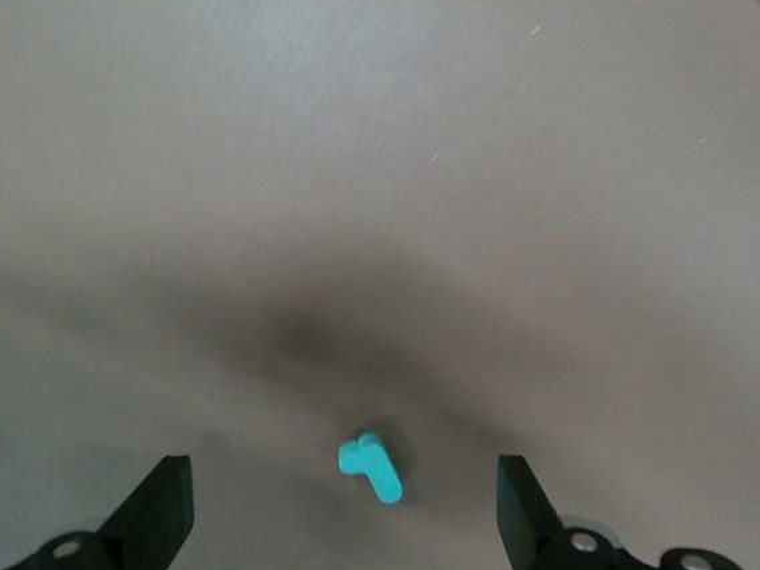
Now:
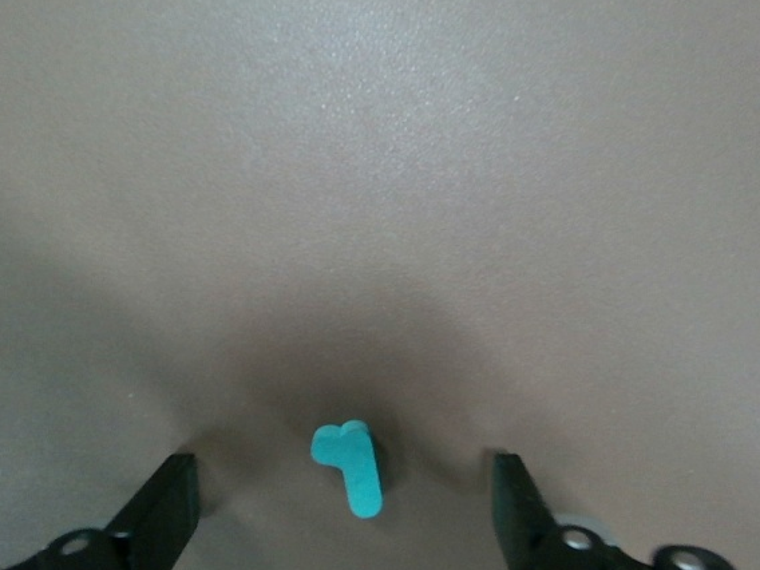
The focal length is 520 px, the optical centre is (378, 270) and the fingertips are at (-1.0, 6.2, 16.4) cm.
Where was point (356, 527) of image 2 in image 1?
[383, 513]
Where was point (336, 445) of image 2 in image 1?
[357, 459]
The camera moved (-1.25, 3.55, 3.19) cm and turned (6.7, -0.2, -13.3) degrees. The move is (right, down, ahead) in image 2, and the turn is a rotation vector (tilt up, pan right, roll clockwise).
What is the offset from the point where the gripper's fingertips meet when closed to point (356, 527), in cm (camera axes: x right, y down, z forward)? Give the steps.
In image 1: (383, 513)
Lens distortion: small
Without the rotation = (383, 513) rotated by (-6.7, 0.2, 13.3) degrees = (318, 586)
Disparity in y = 586 - 527 = 59 px
Pixels from centre = 586 - 270 = 316 px
Depth = (focal length · move down - pixels from centre · move ahead) / disparity = (520 · 3.55 - 316 · 3.19) / 59 = (1846 - 1008.04) / 59 = 837.96 / 59 = 14.2 cm
Right of the camera = (x - centre x) · depth / focal length = (356 - 378) · 14.2 / 520 = -0.6 cm
Down from the camera = (y - centre y) · depth / focal length = (527 - 270) · 14.2 / 520 = 7.0 cm
Offset = (right, down, depth) - fingertips = (-0.6, 7.0, 14.2) - (-1.0, 6.2, 16.4) = (0.4, 0.8, -2.2) cm
If I closed now, would that point be between the fingertips? yes
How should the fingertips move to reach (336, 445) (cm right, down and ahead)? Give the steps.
In image 1: (357, 459)
Lens distortion: small
Without the rotation = (357, 459) rotated by (-6.7, 0.2, 13.3) degrees = (305, 520)
Disparity in y = 520 - 445 = 75 px
Pixels from centre = 520 - 270 = 250 px
Depth = (focal length · move down - pixels from centre · move ahead) / disparity = (520 · 3.55 - 250 · 3.19) / 75 = (1846 - 797.5) / 75 = 1048.5 / 75 = 14.0 cm
Right of the camera = (x - centre x) · depth / focal length = (336 - 378) · 14.0 / 520 = -1.1 cm
Down from the camera = (y - centre y) · depth / focal length = (445 - 270) · 14.0 / 520 = 4.7 cm
Offset = (right, down, depth) - fingertips = (-1.1, 4.7, 14.0) - (-1.0, 6.2, 16.4) = (-0.1, -1.5, -2.4) cm
If I closed now, would that point be between the fingertips? maybe
